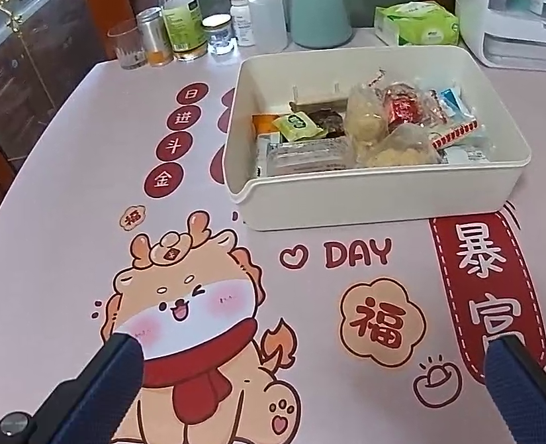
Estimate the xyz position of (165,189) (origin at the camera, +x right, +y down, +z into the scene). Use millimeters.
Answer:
(-140, -42, 518)

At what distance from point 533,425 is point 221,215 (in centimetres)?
42.3

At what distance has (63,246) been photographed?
1.584ft

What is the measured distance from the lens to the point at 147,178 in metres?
0.536

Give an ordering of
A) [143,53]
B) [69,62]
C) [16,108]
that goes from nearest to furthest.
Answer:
[143,53] < [69,62] < [16,108]

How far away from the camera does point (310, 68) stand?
0.535m

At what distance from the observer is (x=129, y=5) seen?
0.726 meters

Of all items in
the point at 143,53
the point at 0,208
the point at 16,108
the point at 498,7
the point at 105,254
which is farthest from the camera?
the point at 16,108

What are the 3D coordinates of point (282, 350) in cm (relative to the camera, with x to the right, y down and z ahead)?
(0.7, 11.7, 36.0)

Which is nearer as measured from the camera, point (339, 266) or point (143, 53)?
point (339, 266)

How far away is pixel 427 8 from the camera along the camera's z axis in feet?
2.024

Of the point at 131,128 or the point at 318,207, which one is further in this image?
the point at 131,128

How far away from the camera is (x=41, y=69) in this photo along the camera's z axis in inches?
35.31

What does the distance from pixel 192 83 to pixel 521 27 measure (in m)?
0.566

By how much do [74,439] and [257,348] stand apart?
0.302m

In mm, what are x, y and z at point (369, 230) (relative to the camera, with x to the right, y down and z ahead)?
(103, 9, 428)

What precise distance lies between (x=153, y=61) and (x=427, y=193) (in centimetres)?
60.7

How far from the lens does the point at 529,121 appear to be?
50.5 centimetres

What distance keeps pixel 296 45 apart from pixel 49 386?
67.0 centimetres

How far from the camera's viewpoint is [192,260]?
0.439m

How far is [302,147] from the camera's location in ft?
1.438

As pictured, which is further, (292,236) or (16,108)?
(16,108)

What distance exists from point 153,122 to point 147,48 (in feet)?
0.713
